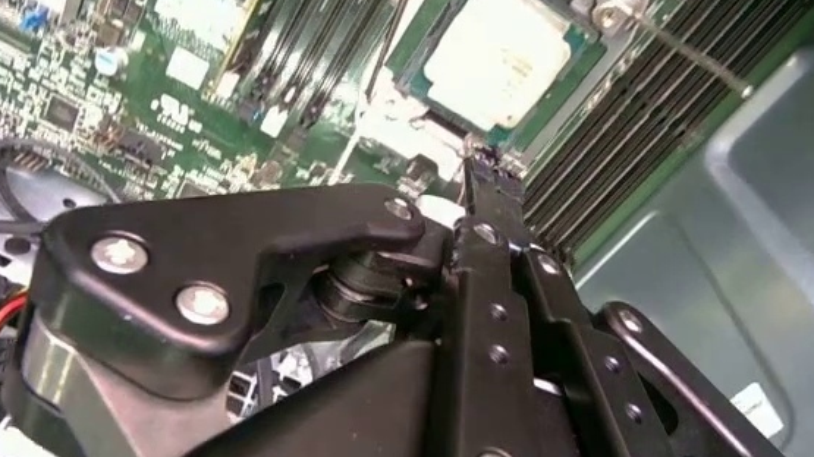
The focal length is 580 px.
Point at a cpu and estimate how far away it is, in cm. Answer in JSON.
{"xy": [499, 51], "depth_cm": 20.7}
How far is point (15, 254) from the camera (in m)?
0.276
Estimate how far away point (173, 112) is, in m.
0.229
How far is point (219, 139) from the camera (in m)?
0.236
